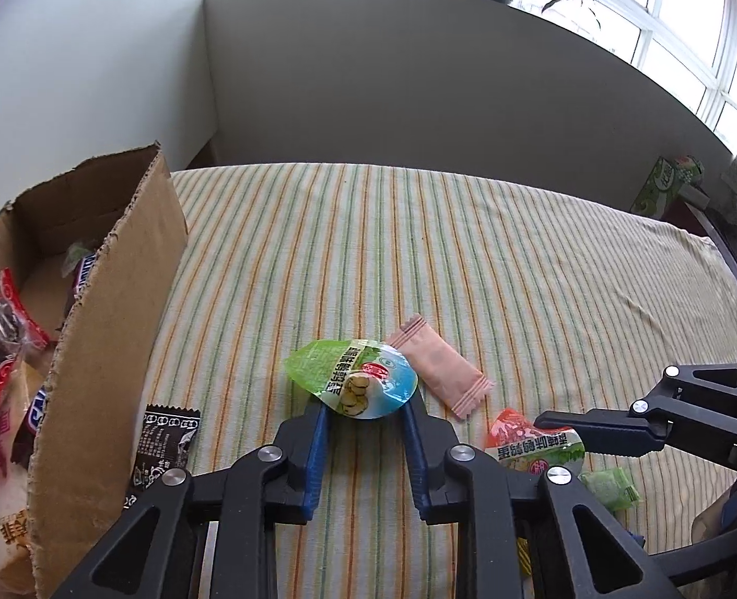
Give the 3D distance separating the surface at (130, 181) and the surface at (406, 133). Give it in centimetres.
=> 57.0 centimetres
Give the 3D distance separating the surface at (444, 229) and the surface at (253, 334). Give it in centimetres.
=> 12.6 centimetres
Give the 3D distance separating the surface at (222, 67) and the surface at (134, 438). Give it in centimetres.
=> 64.2 centimetres
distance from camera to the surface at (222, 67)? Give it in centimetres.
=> 45.2 centimetres
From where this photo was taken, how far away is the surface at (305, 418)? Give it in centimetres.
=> 9.6 centimetres
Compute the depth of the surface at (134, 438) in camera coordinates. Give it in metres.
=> 0.101 metres
